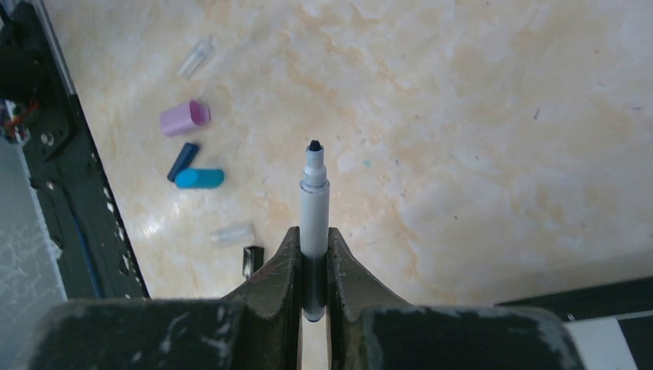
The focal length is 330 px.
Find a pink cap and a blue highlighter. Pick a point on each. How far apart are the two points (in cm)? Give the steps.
Pink cap: at (184, 117), depth ≈ 28.2 cm
Blue highlighter: at (193, 179), depth ≈ 26.3 cm
Offset across the image ≈ 5.5 cm
Depth offset = 28.2 - 26.3 = 1.9 cm
Distance = √(offset across the image² + depth offset²) = √(5.5² + 1.9²) = 5.8 cm
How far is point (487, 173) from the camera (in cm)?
20.1
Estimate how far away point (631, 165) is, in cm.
17.2
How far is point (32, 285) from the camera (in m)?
0.408
